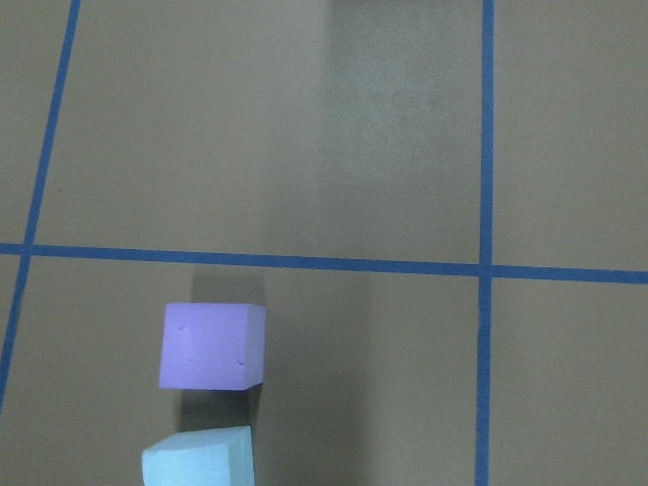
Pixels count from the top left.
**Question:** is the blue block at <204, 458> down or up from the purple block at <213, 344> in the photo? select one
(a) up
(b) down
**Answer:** (b)

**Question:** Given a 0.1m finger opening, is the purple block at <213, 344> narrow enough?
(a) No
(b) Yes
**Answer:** (b)

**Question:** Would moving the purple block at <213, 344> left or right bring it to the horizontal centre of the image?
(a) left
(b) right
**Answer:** (b)

